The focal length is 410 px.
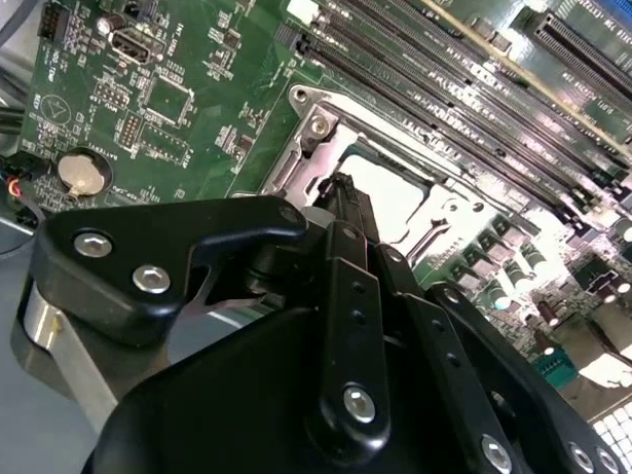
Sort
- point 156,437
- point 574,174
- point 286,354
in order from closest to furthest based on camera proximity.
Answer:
point 156,437 < point 286,354 < point 574,174

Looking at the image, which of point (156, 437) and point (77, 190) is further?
point (77, 190)

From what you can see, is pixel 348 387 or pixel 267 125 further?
pixel 267 125

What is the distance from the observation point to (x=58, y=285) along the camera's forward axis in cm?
7.0

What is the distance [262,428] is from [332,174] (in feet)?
0.395

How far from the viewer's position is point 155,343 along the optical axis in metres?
0.075

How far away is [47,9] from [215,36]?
0.196ft

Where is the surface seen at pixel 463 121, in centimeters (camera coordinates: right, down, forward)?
(6.0, -4.7, 16.5)

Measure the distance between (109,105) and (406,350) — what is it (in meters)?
0.153

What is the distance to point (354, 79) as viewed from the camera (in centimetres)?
15.6

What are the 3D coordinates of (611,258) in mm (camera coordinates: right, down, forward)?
(148, 11, 202)

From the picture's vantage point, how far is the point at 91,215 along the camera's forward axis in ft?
0.264

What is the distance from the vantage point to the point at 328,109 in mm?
162

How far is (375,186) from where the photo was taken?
0.573 feet

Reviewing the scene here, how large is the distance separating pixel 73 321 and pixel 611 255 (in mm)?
229

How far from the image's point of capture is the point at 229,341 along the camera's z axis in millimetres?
75

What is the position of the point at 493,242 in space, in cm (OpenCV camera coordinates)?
(8.4, 0.2, 19.3)

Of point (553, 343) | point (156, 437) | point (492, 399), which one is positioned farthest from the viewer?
point (553, 343)

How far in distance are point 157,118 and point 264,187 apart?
53mm

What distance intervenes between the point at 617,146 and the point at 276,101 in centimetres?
13.5

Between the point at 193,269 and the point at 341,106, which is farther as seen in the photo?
the point at 341,106

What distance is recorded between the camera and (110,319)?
0.228ft

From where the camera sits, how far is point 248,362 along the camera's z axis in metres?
0.072
